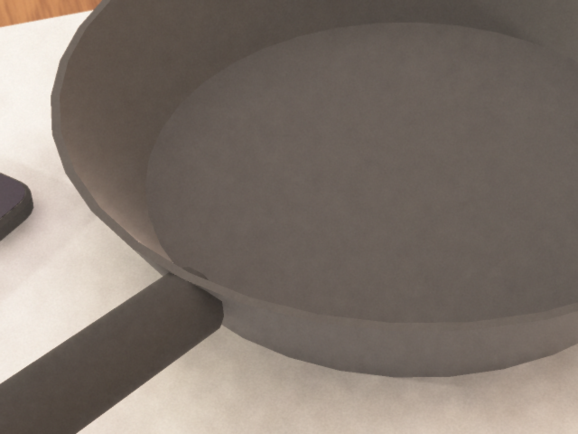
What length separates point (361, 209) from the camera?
46.0 centimetres

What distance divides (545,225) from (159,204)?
5.19 inches

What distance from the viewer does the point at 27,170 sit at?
489 mm

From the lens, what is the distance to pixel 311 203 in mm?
463

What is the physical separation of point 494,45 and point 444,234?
11.4 cm

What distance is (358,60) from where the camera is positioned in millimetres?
527

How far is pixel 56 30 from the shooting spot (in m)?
0.558

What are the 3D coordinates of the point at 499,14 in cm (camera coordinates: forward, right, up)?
(53.7, 8.4, 8.0)

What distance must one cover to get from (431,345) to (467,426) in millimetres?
34

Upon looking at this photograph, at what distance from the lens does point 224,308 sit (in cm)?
39.1

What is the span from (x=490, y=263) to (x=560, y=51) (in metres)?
0.125

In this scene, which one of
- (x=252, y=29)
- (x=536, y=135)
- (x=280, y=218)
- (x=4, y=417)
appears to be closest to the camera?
(x=4, y=417)

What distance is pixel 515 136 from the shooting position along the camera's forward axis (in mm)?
488

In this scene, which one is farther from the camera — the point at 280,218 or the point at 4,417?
the point at 280,218

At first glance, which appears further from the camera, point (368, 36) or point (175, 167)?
point (368, 36)

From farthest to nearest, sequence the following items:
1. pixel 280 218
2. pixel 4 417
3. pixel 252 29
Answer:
pixel 252 29 → pixel 280 218 → pixel 4 417

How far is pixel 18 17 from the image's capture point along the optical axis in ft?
5.665

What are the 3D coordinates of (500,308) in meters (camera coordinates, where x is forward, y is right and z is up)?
(0.422, 0.066, -0.029)

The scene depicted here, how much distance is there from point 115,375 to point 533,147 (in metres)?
0.199

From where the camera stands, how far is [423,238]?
44.8cm

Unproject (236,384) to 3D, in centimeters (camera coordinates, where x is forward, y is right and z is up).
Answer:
(40.8, -1.6, -5.1)

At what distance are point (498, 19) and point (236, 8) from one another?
0.105m

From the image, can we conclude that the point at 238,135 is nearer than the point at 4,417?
No
